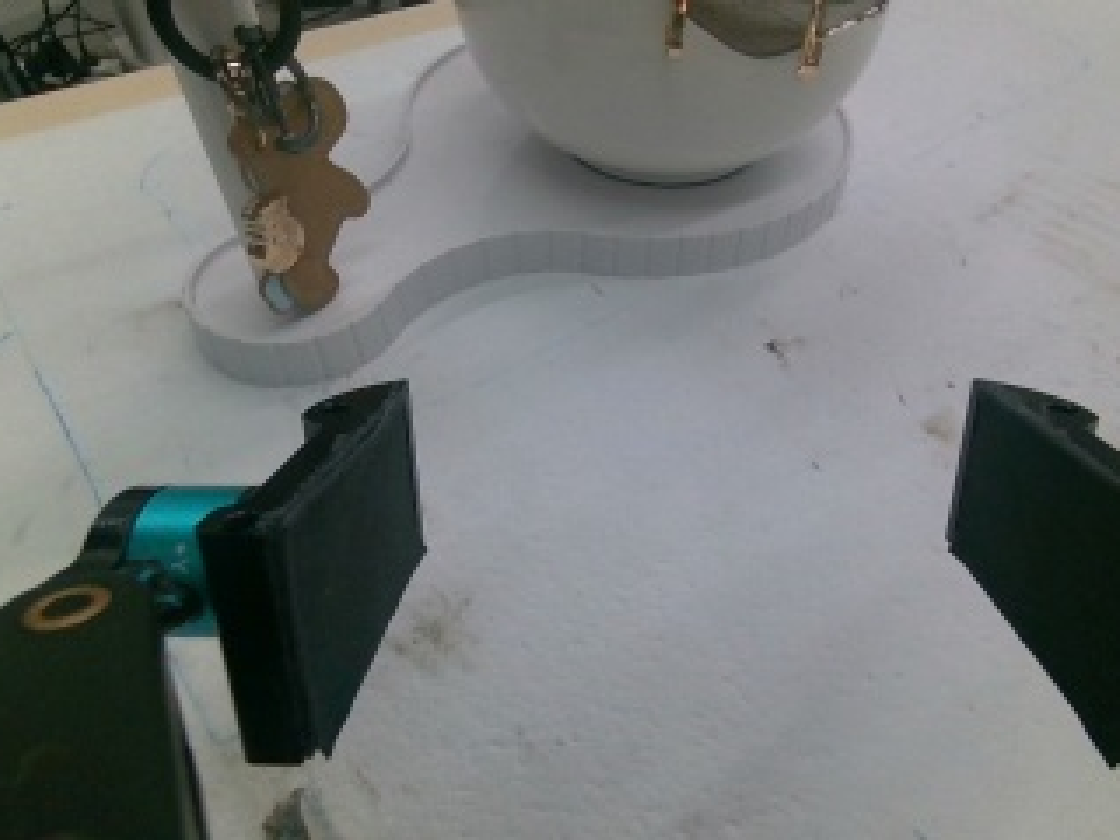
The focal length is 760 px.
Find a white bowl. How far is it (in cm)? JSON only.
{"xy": [663, 117], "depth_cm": 21.2}
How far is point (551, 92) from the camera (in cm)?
21.6
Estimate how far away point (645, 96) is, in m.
0.207
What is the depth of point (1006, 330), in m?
0.235
